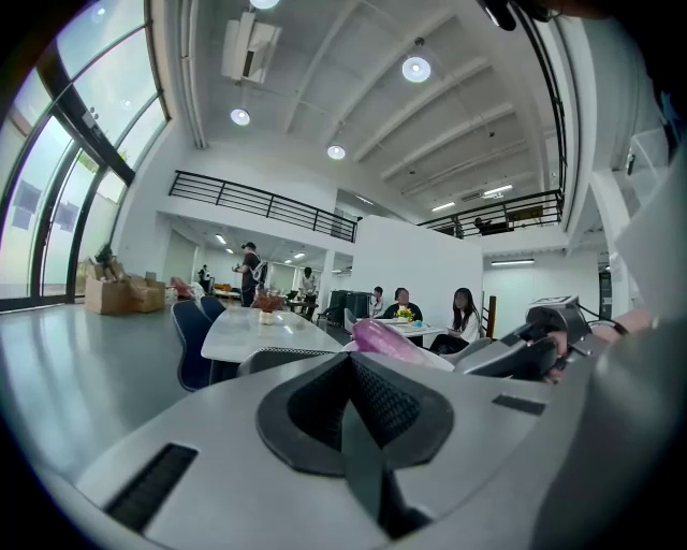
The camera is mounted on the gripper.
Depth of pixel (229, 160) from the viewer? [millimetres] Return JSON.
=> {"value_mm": 3737}
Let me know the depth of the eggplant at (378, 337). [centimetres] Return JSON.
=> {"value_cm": 18.9}
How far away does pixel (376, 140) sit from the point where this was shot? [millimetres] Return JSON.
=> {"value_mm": 4388}
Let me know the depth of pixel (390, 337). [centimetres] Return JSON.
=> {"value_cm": 18.3}
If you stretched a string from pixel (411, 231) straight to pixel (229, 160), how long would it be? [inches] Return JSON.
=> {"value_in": 223.4}
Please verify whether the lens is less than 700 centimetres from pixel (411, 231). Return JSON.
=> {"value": true}
